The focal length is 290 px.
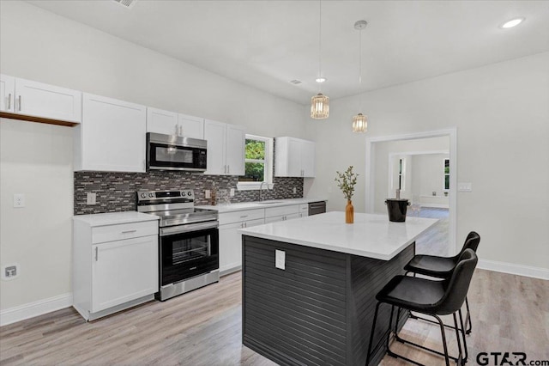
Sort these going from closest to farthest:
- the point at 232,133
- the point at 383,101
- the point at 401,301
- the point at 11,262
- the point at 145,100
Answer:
the point at 401,301, the point at 11,262, the point at 145,100, the point at 232,133, the point at 383,101

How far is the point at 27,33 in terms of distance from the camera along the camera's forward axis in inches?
108

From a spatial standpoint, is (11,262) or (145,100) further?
(145,100)

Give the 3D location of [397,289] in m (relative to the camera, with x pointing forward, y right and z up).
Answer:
(1.87, 0.80, -0.68)

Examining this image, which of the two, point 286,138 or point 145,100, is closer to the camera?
point 145,100

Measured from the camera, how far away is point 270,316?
2.12 metres

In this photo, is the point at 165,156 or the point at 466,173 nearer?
the point at 165,156

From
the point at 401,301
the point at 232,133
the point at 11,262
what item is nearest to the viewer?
the point at 401,301

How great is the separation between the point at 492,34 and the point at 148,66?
4155mm

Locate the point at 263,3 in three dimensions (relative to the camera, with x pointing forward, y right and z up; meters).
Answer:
(2.76, -0.10, 1.71)

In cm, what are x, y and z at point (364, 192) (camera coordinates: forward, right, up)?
(554, 173, -17)

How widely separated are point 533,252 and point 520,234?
0.87 ft

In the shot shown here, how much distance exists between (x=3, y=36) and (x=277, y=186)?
4.25 m

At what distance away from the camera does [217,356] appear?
7.02 feet

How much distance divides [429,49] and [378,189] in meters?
5.48

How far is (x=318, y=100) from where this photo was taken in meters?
2.70

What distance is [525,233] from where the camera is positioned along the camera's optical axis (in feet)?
13.0

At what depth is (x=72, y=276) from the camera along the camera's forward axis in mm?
3029

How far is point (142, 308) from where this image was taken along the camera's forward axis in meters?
2.94

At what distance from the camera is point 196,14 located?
294 cm

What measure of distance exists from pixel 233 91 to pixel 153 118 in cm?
178

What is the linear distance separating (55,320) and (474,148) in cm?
562

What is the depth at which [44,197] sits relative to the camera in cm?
286
